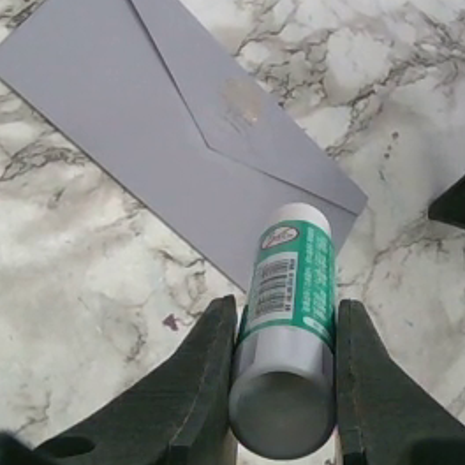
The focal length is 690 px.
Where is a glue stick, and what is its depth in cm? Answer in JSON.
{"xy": [265, 377], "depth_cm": 10.0}
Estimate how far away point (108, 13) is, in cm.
36.4
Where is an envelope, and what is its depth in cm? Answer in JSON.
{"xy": [115, 62], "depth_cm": 36.1}
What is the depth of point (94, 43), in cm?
35.5
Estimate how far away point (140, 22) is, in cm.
37.4
